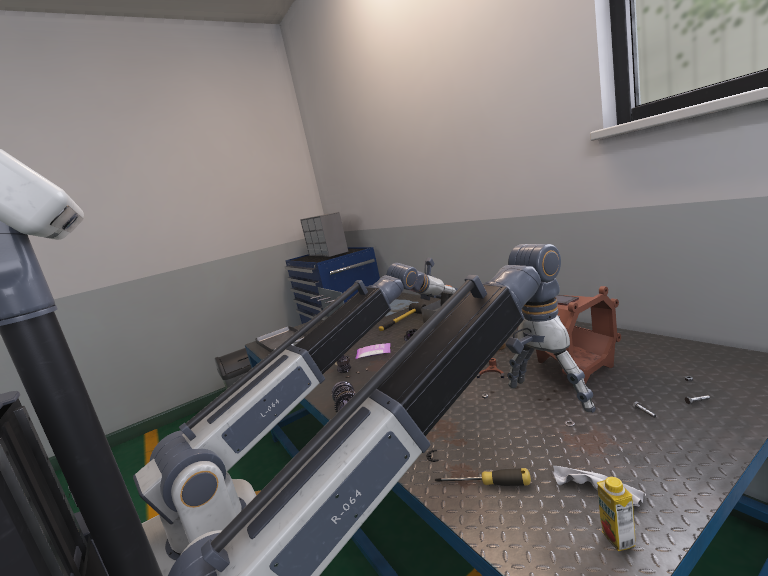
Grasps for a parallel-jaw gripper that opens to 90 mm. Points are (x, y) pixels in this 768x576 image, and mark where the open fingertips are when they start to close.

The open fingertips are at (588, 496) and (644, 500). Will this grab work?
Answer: Yes

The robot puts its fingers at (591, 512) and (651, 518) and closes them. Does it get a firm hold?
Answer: No

